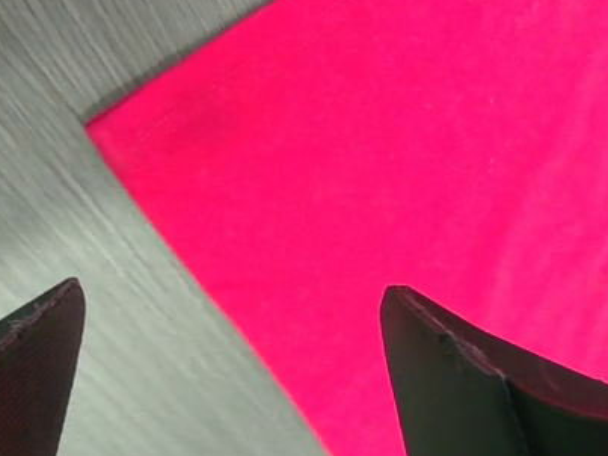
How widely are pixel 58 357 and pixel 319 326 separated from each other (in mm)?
177

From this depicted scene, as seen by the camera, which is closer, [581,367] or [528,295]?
[528,295]

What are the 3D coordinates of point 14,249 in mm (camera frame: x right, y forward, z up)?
(-108, 212, -8)

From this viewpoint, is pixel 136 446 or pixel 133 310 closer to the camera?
pixel 133 310

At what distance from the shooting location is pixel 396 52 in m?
0.250

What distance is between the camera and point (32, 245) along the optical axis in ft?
0.703

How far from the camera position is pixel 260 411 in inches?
11.60

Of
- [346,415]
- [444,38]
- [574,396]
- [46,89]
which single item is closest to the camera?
[574,396]

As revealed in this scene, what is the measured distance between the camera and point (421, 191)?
0.284m

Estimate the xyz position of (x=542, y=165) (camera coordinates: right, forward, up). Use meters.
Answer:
(0.120, 0.311, 0.032)

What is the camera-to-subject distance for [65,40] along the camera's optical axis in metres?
0.193

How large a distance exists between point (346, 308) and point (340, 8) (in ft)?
0.454

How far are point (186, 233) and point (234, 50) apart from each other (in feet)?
0.245

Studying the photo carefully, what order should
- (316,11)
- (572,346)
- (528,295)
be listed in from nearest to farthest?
(316,11), (528,295), (572,346)

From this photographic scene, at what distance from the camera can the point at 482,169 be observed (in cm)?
29.5

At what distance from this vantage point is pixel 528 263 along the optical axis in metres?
0.335

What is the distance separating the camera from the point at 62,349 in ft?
0.417

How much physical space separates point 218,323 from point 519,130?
17.1 centimetres

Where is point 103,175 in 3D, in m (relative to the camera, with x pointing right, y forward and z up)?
(-0.075, 0.216, 0.020)

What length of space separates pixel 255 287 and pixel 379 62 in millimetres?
110

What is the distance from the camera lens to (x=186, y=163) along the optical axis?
0.229m

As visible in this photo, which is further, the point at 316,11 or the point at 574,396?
the point at 316,11

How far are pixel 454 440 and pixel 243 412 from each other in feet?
0.664
